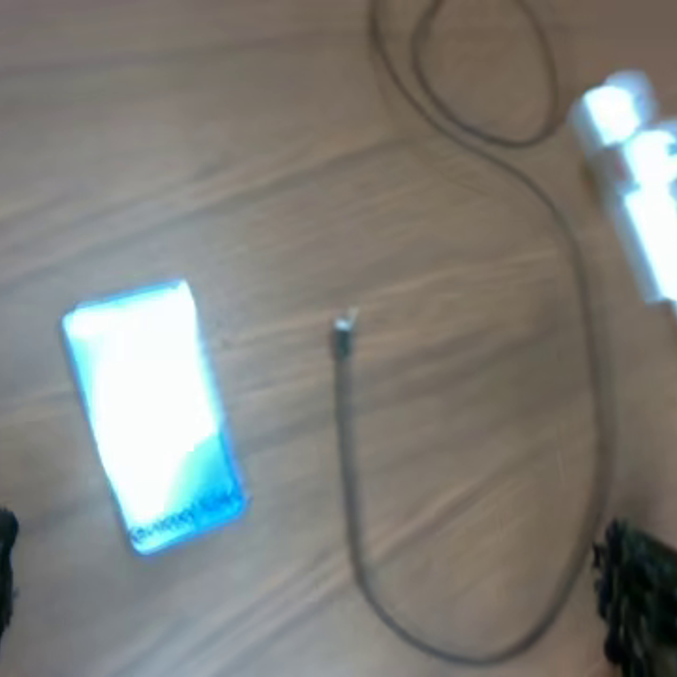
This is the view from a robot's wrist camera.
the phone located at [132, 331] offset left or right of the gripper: Left 117 millimetres
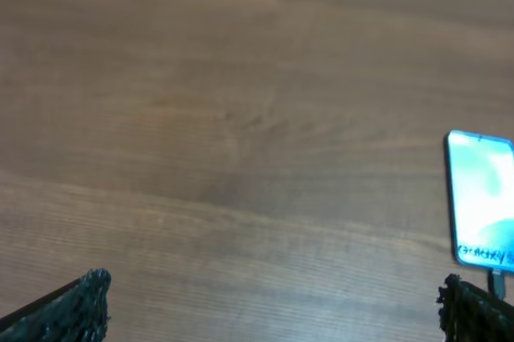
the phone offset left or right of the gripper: Right 208 millimetres
